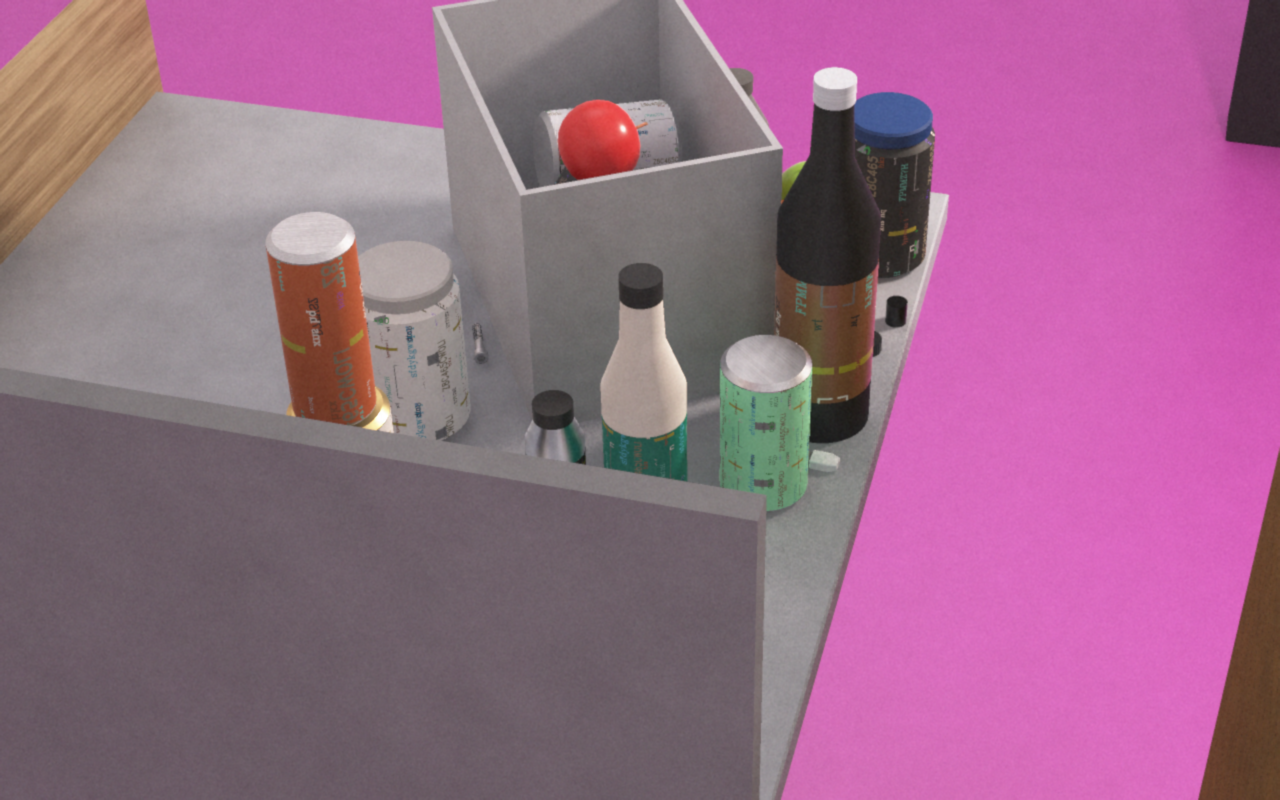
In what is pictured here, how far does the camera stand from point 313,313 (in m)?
1.206

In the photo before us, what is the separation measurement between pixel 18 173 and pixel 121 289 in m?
0.151

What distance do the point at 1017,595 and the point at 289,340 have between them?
5.494 feet

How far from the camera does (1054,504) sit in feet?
9.350

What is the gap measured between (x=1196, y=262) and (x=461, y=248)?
6.079ft

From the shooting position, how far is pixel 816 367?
1524 mm

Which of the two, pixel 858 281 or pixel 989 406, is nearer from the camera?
pixel 858 281

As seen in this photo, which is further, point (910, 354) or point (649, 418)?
point (910, 354)

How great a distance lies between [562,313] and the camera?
1.526 metres

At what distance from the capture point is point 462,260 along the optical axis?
1773 millimetres

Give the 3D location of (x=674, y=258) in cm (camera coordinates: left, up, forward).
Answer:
(-2.6, 10.7, 152.5)

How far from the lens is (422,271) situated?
1.512 m

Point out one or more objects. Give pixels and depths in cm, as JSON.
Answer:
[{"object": "USB stick", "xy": [823, 461], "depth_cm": 154.0}, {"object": "cap", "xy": [896, 311], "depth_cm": 167.3}]

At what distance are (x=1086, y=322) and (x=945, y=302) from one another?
0.730ft

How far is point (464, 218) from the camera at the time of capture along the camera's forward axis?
1.734 m

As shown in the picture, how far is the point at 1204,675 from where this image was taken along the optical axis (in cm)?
259.0

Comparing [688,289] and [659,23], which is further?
[659,23]

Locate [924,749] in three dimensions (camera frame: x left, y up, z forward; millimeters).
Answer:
(-352, -433, 2503)
